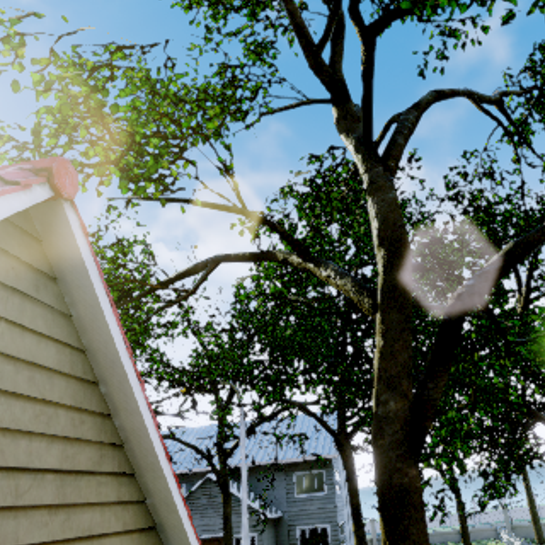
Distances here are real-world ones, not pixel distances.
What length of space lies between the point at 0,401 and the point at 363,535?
20.0m

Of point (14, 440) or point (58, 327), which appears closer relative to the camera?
point (14, 440)

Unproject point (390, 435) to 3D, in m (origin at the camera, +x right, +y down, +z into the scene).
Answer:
(1.10, 1.45, 4.94)

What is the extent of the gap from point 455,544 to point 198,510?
20039mm

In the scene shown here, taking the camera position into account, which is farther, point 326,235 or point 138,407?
point 326,235

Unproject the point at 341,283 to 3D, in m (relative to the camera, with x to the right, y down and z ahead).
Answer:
(0.84, 0.11, 6.33)

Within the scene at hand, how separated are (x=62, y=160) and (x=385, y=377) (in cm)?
340

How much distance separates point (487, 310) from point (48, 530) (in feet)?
16.3

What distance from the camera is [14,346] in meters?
4.30

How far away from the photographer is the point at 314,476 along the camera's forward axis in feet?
113

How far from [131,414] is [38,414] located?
3.68ft

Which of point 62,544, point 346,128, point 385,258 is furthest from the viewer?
point 346,128

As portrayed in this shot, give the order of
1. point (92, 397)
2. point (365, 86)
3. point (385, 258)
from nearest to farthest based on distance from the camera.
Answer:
point (92, 397) < point (385, 258) < point (365, 86)

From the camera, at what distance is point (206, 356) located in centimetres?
1795

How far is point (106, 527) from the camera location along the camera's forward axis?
17.0 ft

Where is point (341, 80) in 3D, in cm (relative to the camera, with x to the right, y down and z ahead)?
(101, -274, 751)

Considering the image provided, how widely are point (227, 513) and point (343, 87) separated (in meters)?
24.7

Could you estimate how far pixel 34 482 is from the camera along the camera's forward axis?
435 cm

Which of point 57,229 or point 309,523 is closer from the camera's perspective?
point 57,229

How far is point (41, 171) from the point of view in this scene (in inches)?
175

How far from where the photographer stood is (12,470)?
4154 mm

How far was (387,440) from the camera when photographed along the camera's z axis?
4.94 m

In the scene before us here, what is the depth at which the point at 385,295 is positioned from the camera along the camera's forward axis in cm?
542
